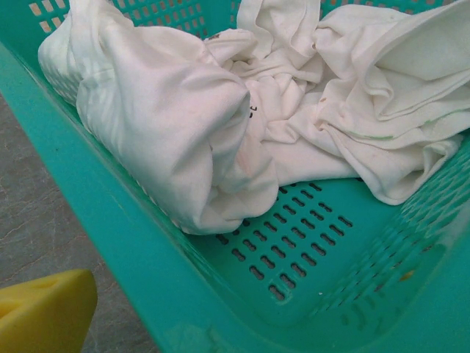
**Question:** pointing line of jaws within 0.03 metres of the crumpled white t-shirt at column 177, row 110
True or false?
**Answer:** False.

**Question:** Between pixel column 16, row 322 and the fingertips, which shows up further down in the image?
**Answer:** Pixel column 16, row 322.

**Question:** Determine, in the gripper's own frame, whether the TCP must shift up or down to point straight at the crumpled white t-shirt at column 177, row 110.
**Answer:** Up.

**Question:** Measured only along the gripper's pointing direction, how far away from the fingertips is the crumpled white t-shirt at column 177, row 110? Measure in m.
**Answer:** 0.052 metres.

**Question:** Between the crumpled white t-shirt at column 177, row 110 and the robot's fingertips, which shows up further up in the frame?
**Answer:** The crumpled white t-shirt at column 177, row 110.

